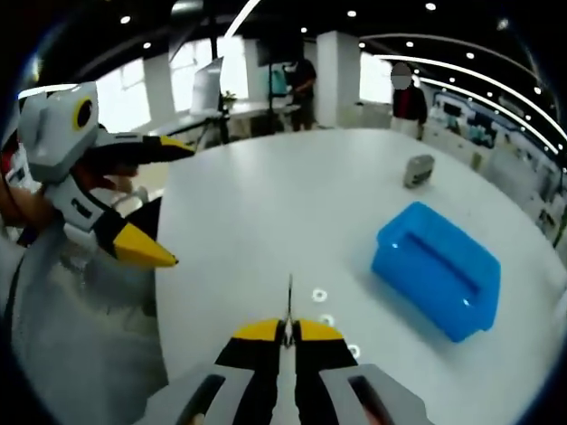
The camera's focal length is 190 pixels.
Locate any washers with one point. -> (x=318, y=295)
